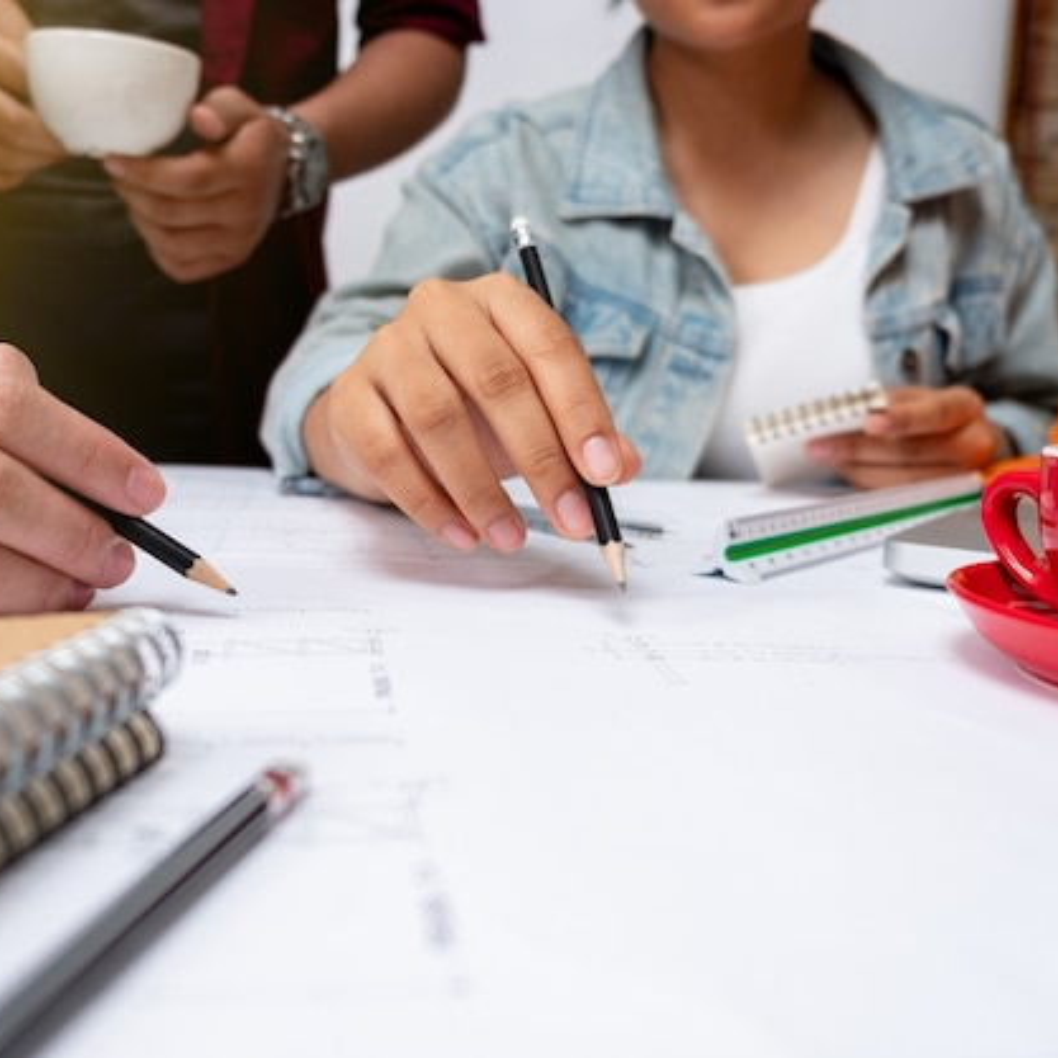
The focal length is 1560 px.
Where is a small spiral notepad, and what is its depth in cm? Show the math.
Location: (803, 427)
Edges: (757, 460), (881, 386)
Size in the image = √((881 − 757)² + (460 − 386)²) = 144 px
Actual size ≈ 6.8 cm
Depth = focal length × actual size / size in the image = 1560 × 6.8 / 144 = 73.7 cm
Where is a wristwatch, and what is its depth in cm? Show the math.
Location: (300, 163)
Edges: (290, 110), (305, 209)
Size in the image = √((305 − 290)² + (209 − 110)²) = 100 px
Actual size ≈ 6.1 cm
Depth = focal length × actual size / size in the image = 1560 × 6.1 / 100 = 95.2 cm
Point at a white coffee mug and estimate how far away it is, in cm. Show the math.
Location: (110, 90)
Edges: (29, 72), (191, 105)
Size in the image = √((191 − 29)² + (105 − 72)²) = 165 px
Actual size ≈ 7.8 cm
Depth = focal length × actual size / size in the image = 1560 × 7.8 / 165 = 73.7 cm
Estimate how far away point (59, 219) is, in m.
0.893
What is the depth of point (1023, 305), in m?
0.964
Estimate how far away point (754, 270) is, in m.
0.899
